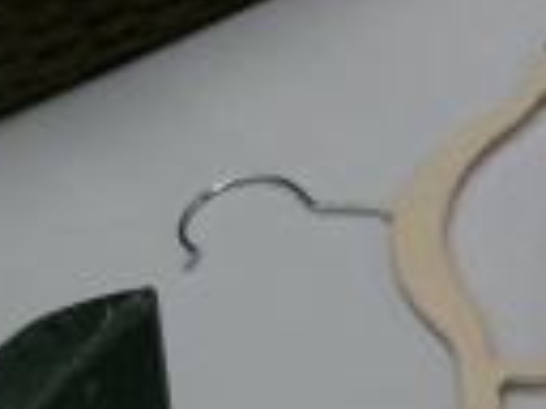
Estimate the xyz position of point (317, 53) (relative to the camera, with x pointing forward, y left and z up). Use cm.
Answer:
(43.9, -2.2, 6.9)

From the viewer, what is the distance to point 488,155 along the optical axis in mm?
349

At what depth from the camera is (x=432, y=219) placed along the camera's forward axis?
1.061ft

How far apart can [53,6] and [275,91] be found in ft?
0.332

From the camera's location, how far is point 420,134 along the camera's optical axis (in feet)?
1.215

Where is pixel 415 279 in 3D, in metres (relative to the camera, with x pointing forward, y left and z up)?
(0.303, -0.047, -0.024)

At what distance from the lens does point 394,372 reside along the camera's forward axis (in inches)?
10.91

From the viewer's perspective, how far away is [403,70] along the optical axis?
41.1 centimetres

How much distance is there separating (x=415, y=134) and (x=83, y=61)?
16.6 centimetres

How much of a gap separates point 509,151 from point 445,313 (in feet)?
0.292

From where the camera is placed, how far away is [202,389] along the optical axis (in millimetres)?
293

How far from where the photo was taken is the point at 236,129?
40.4 cm

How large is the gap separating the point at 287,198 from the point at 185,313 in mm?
64

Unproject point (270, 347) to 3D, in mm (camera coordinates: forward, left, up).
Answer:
(299, 0, -45)

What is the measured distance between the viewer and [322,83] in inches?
16.45

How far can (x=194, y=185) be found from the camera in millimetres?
380

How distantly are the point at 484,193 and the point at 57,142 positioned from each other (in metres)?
0.191
